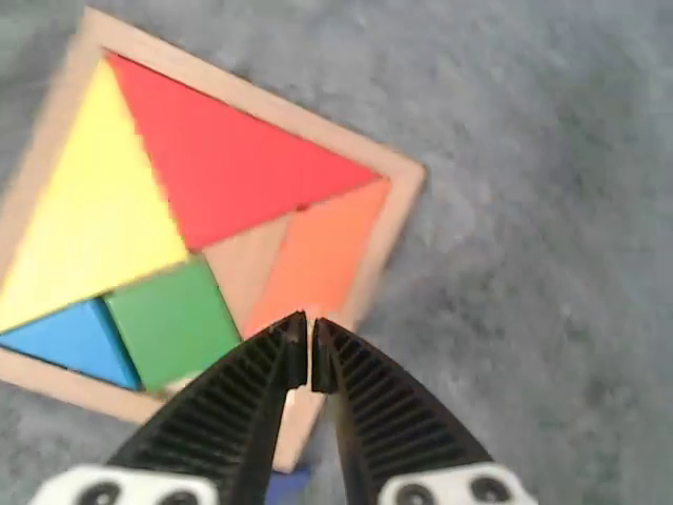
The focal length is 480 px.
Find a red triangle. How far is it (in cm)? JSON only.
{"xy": [232, 173], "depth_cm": 15.7}
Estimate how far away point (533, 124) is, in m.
0.180
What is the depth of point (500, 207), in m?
0.181
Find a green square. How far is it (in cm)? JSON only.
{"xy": [174, 321], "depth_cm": 15.9}
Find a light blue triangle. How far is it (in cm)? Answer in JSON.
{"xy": [78, 339], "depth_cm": 15.7}
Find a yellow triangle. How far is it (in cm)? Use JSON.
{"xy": [101, 230], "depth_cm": 15.5}
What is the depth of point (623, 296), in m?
0.189
